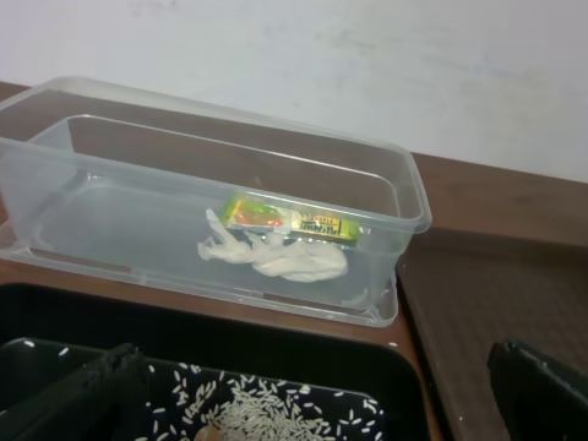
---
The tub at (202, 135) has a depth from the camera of 378 millimeters.
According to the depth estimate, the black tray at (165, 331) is 250 millimeters from the camera.
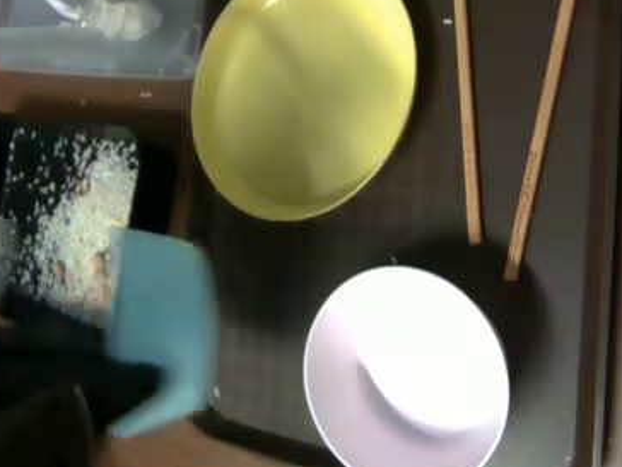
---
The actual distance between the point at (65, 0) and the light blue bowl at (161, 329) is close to 421 millimeters.
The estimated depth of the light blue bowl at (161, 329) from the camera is 284 millimeters.
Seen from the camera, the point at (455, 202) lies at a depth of 327 millimeters.
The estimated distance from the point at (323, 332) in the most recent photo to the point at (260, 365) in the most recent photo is 97 millimeters.
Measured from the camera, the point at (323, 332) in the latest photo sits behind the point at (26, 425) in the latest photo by 242 millimeters.
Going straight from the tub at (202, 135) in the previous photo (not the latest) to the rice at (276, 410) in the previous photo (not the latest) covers 250 millimeters.
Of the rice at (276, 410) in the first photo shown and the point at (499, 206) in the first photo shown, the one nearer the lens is the rice at (276, 410) in the first photo shown.
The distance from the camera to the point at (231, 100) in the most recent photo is 427 millimeters.
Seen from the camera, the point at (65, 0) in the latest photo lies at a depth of 556 millimeters.
